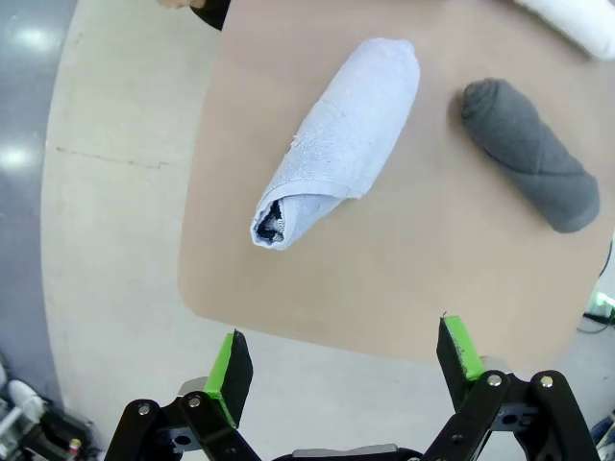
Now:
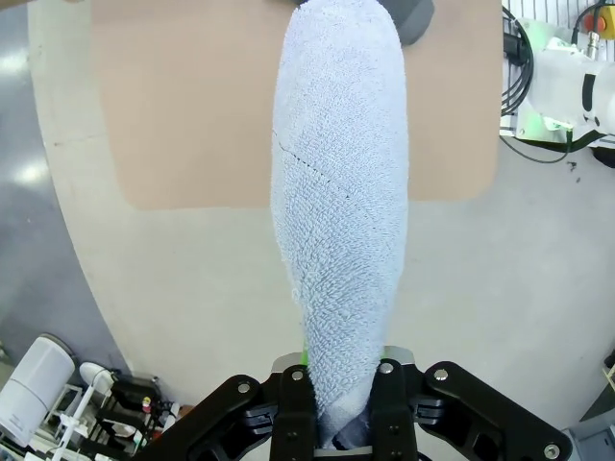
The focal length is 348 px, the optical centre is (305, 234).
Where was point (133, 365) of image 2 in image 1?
[68, 402]
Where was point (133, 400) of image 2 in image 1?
[58, 434]
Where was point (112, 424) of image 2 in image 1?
[34, 454]
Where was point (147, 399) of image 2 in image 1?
[77, 441]
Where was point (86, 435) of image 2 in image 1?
[4, 456]
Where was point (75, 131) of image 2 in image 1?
[84, 143]
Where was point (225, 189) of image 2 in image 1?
[319, 323]
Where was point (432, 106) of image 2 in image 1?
[547, 285]
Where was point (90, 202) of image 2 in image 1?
[75, 225]
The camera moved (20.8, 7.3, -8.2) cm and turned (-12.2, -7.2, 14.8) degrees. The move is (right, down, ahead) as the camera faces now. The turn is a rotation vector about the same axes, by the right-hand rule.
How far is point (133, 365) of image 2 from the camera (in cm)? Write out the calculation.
Match in image 1: (68, 402)
Lens distortion: too large to triangulate
Depth ≈ 211.0 cm
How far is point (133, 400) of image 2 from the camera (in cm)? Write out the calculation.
Match in image 1: (58, 434)
Lens distortion: too large to triangulate
Depth ≈ 207.9 cm
